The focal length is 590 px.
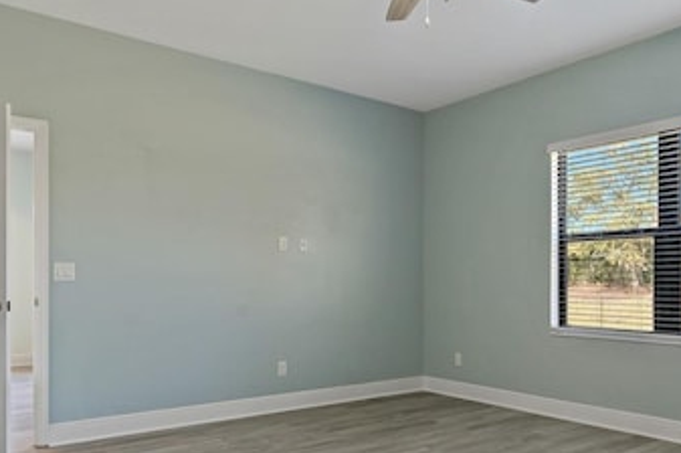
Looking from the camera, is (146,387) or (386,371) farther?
(386,371)

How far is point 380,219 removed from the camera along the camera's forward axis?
238 inches

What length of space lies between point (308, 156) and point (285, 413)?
231cm

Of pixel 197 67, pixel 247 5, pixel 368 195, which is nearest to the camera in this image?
pixel 247 5

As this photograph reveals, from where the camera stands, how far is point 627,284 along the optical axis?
4353 millimetres

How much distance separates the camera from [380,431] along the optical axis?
4373mm

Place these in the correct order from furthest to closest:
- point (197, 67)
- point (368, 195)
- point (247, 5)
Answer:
point (368, 195)
point (197, 67)
point (247, 5)

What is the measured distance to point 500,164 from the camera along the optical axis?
5.48m

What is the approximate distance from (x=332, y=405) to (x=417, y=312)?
141cm

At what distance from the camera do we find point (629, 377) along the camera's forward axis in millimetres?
4192

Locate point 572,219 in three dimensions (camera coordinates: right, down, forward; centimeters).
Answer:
(198, -6, 486)

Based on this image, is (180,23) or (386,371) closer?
(180,23)

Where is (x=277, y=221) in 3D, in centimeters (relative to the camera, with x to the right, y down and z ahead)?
(-52, -3, 539)

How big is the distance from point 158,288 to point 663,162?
155 inches

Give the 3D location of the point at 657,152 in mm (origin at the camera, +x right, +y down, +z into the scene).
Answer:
(2372, -549, 4232)

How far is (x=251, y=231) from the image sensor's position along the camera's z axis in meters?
5.25

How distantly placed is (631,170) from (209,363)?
369 cm

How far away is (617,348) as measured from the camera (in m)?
4.30

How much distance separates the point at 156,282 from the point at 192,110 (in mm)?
1396

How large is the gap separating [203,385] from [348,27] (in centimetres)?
298

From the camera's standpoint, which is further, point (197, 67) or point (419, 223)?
point (419, 223)

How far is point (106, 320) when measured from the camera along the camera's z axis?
14.9 ft

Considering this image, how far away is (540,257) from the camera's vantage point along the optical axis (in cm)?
501
